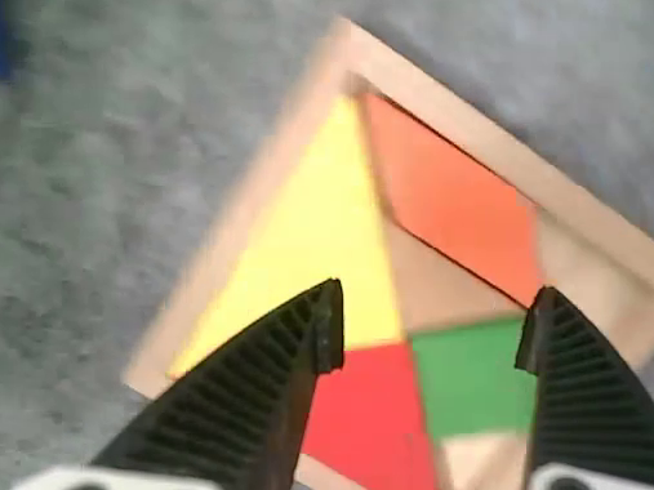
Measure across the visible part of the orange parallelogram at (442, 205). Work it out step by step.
Physical size ≈ 2.6 cm
Edge pixels: (420, 239), (474, 160)
Size in pixels = √((474 − 420)² + (239 − 160)²) = 96 px
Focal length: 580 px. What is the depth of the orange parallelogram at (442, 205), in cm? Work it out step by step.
Distance from the camera = focal length × physical size / size in pixels = 580 × 2.6 / 96 = 15.7 cm
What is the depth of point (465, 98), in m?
0.157
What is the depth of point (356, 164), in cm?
15.1
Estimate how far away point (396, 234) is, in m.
0.158
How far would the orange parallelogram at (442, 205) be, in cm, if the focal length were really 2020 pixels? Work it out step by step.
Distance from the camera = focal length × physical size / size in pixels = 2020 × 2.6 / 96 = 54.7 cm
